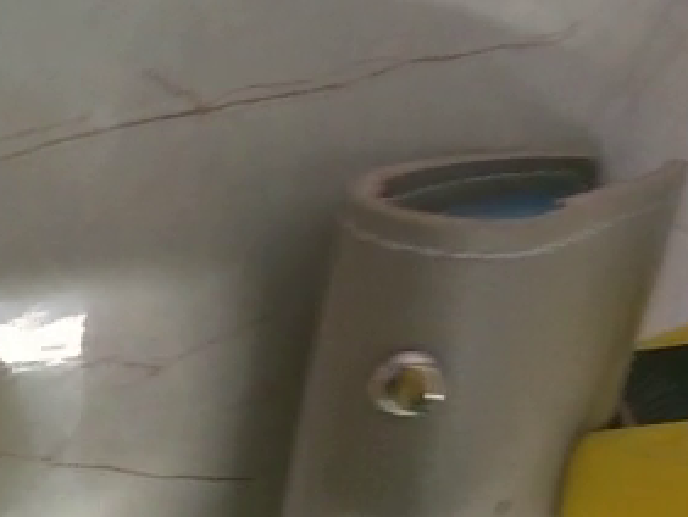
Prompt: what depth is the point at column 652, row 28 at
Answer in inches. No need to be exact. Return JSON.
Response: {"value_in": 6}

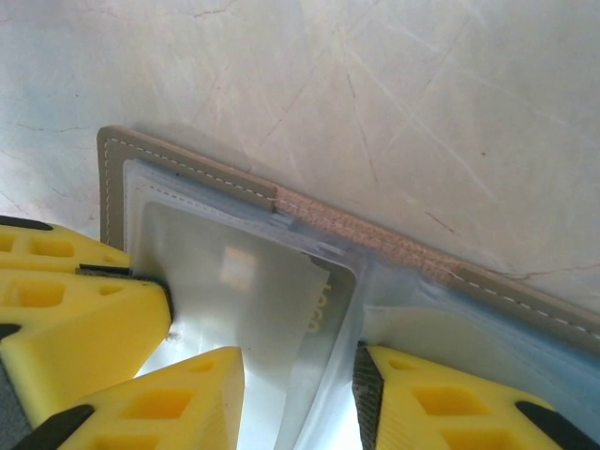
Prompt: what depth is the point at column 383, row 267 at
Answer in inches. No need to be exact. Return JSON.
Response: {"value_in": 3}

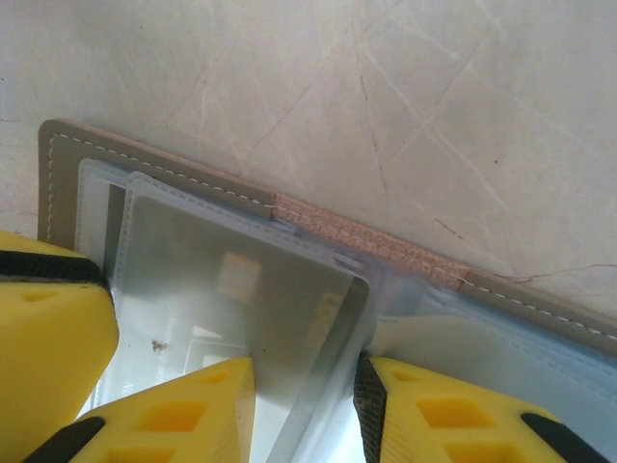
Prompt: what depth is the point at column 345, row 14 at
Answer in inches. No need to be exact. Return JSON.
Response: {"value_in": 3}

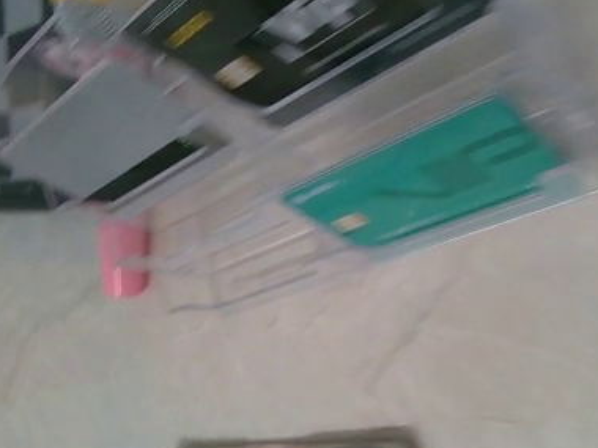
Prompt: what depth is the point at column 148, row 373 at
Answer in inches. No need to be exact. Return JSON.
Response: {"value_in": 14}

